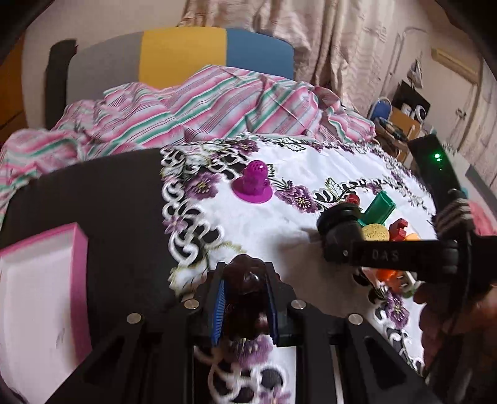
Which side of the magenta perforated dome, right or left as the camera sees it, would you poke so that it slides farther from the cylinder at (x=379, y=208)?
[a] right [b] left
a
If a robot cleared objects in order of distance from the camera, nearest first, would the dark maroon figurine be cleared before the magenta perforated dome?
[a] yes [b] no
a
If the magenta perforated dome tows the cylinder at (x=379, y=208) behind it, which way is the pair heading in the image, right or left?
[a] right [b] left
b
